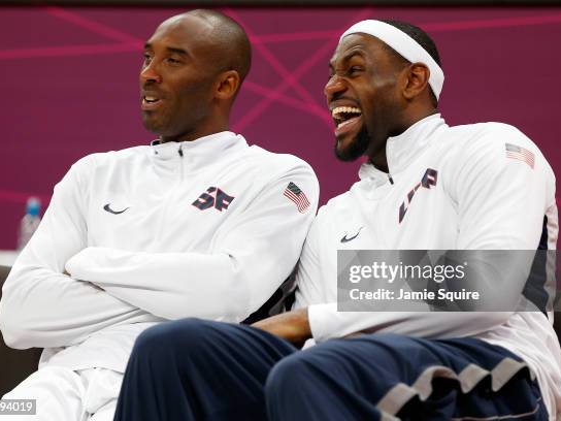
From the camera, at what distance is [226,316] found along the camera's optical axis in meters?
5.48

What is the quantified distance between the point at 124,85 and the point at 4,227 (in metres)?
0.85

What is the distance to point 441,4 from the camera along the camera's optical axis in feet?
28.7

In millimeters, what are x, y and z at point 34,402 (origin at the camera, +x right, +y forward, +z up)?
(-661, 5246, -517)

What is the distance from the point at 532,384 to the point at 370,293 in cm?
76

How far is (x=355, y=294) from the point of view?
5.30 m

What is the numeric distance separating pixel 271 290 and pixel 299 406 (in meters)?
1.83

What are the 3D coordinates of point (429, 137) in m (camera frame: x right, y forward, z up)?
(0.44, 5.82, 0.22)

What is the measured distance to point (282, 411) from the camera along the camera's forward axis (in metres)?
3.93

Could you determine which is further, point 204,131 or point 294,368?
point 204,131

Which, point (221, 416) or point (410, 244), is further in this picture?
point (410, 244)

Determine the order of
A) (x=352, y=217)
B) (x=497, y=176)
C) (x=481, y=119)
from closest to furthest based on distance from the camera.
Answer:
(x=497, y=176) → (x=352, y=217) → (x=481, y=119)

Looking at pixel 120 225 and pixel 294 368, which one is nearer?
pixel 294 368

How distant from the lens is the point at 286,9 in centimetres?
895

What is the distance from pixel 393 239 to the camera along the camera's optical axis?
5.37 metres

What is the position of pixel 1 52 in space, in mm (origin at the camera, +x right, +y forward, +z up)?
(-1305, 9133, 740)

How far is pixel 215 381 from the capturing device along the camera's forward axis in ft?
14.3

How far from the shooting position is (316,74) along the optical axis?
8.84 meters

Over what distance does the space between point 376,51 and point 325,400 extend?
2.37 m

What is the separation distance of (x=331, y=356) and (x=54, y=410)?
53.9 inches

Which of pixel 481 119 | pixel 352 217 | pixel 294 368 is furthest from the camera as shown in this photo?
pixel 481 119

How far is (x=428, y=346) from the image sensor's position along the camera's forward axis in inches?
172

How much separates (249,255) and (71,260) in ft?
1.78
